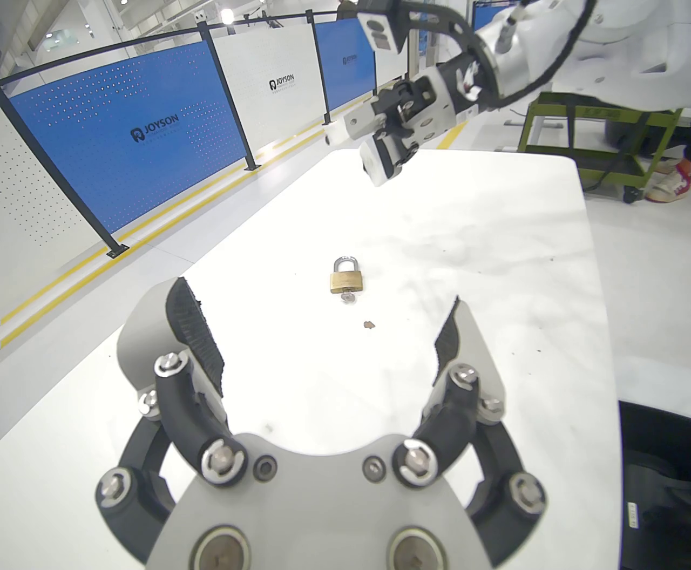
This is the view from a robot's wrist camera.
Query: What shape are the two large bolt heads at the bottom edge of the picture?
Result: Round
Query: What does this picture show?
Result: A two-fingered robot gripper is open over a white table with a brass padlock on it, with another robot arm and blue and white barrier panels beyond.
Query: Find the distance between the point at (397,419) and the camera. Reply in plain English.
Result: 23.4 centimetres from the camera.
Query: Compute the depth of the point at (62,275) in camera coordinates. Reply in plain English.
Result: The camera is 159.0 centimetres from the point at (62,275).
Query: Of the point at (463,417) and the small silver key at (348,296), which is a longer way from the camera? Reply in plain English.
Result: It would be the small silver key at (348,296).
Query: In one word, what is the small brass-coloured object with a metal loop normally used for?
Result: Locking
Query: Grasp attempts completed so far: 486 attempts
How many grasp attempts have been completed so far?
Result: So far, 486 attempts have been completed.
